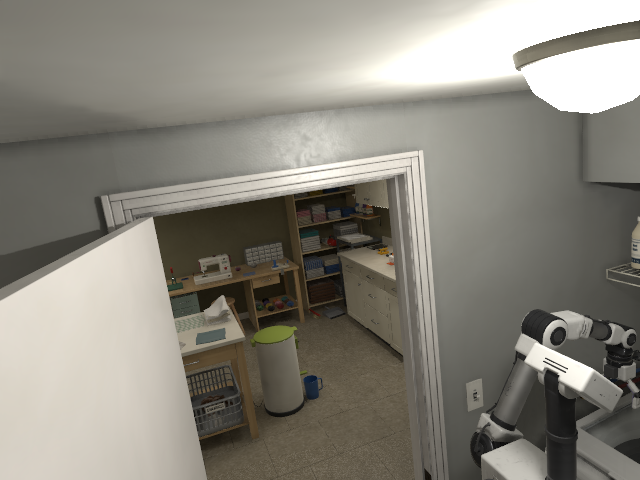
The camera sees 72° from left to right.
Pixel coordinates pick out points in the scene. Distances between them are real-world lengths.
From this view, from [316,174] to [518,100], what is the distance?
768 millimetres

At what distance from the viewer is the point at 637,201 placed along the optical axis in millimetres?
1751

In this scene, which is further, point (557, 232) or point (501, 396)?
point (557, 232)

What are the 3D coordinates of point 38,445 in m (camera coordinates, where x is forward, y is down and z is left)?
(0.491, 0.230, 0.315)

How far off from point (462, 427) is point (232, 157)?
4.133ft

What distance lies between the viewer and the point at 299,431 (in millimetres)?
3459

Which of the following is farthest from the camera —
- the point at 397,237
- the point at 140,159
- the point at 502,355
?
the point at 502,355

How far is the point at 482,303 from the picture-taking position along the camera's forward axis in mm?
1554

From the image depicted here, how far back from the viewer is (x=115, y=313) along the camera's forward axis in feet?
2.538

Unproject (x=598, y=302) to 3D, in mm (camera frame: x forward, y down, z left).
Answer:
(1759, 251, -1118)

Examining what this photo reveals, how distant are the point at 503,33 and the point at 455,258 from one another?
1043 millimetres

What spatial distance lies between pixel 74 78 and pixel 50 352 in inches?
12.98

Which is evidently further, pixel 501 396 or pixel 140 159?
pixel 501 396

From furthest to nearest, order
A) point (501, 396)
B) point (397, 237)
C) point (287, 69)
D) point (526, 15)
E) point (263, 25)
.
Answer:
point (397, 237) > point (501, 396) > point (287, 69) > point (526, 15) > point (263, 25)

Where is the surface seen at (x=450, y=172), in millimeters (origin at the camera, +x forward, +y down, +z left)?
(1427, -220, -425)

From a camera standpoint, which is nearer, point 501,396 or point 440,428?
point 501,396

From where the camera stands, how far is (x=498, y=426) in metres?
1.214

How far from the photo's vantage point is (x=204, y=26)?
345mm

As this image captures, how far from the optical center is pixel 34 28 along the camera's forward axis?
30.0 cm

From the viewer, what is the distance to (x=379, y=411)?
3.581 metres

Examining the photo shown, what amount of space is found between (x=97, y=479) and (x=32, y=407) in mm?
194

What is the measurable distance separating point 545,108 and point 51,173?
1.530 meters

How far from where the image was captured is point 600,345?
180.1 cm
